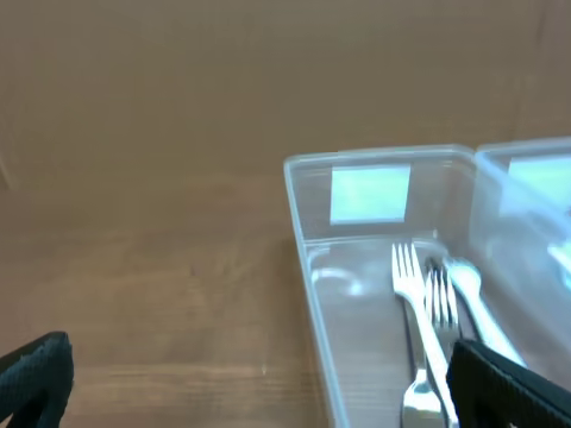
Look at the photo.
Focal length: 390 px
lateral correction for the white plastic fork @ x=406, y=266: right
the white plastic fork @ x=406, y=266 approach-axis distance ahead of gripper (cm): 24.7
